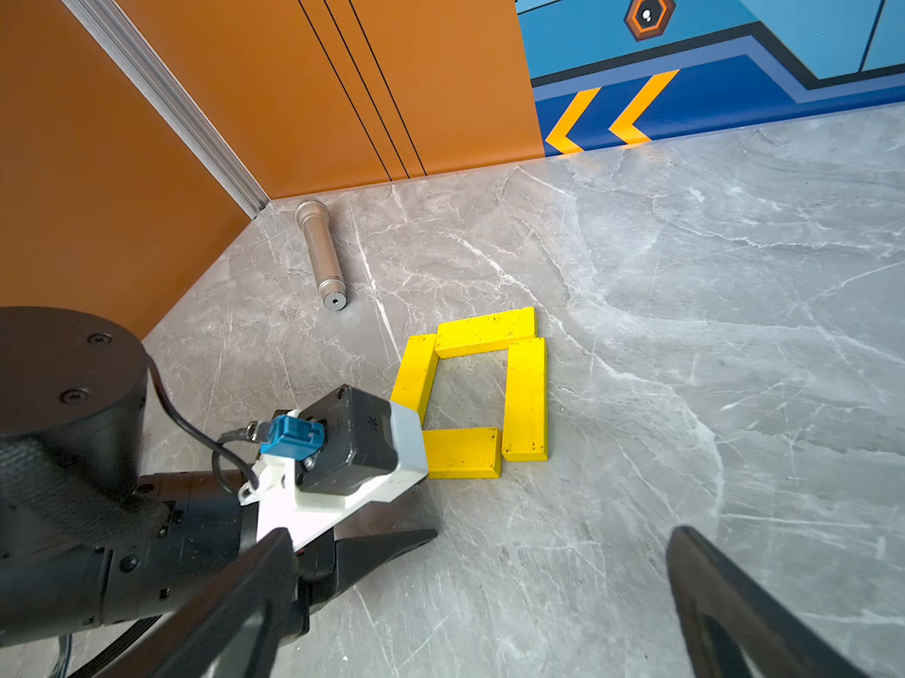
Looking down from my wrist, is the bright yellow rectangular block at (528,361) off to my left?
no
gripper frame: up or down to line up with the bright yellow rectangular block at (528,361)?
down
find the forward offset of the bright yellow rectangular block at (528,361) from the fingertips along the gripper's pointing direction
approx. 194 mm
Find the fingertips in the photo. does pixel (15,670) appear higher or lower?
lower
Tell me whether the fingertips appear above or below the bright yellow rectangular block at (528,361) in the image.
below
